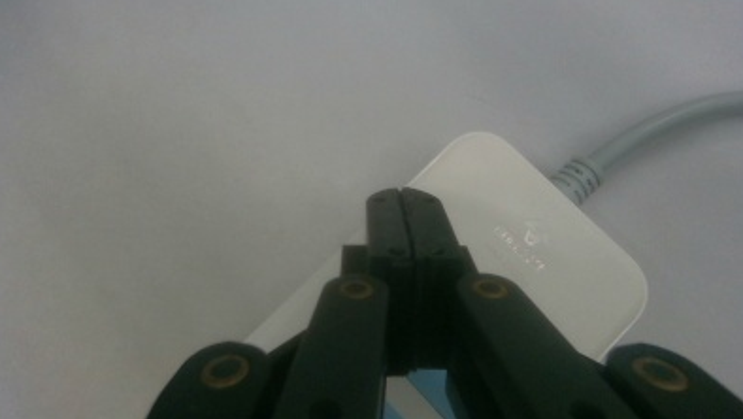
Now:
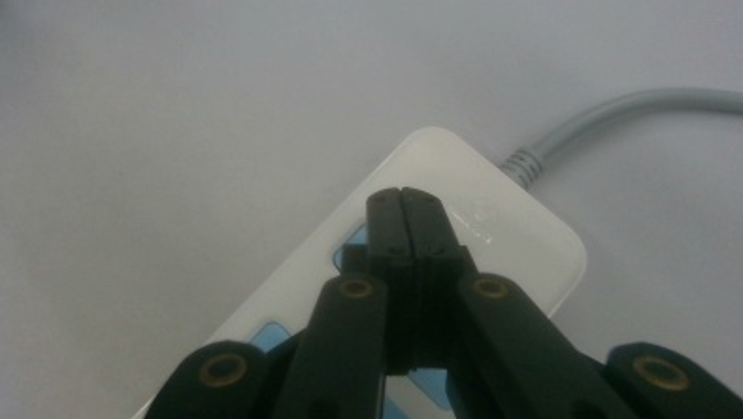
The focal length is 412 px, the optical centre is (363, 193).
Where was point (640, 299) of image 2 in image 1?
[693, 328]
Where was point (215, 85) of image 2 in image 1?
[231, 63]
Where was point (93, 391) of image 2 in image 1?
[101, 393]
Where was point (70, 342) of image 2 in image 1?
[76, 341]
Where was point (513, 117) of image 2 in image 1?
[566, 115]
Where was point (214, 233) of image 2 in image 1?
[228, 230]
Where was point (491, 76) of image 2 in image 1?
[543, 65]
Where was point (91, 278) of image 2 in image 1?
[97, 273]
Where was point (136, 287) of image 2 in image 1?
[145, 286]
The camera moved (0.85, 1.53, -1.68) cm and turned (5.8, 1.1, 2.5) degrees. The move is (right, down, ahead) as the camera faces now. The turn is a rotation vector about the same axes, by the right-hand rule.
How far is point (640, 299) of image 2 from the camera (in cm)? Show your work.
Match in image 1: (693, 328)
Lens distortion: small
Corrected for the turn = (693, 328) rotated by (-5.8, -1.1, -2.5) degrees = (699, 358)
Parallax in x = 699 - 640 = 59 px
Pixels from centre = 699 - 363 = 336 px
Depth = (focal length * move right - pixels from centre * move ahead) / parallax = (412 * 0.85 - 336 * (-1.68)) / 59 = (350.2 - (-564.48)) / 59 = 914.68 / 59 = 15.5 cm
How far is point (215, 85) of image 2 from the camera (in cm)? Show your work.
Match in image 1: (231, 63)
Lens distortion: small
Corrected for the turn = (231, 63) rotated by (-5.8, -1.1, -2.5) degrees = (221, 113)
Parallax in y = 113 - 85 = 28 px
Pixels from centre = 113 - 193 = -80 px
Depth = (focal length * move down - pixels from centre * move ahead) / parallax = (412 * 1.53 - (-80) * (-1.68)) / 28 = (630.36 - 134.4) / 28 = 495.96 / 28 = 17.7 cm
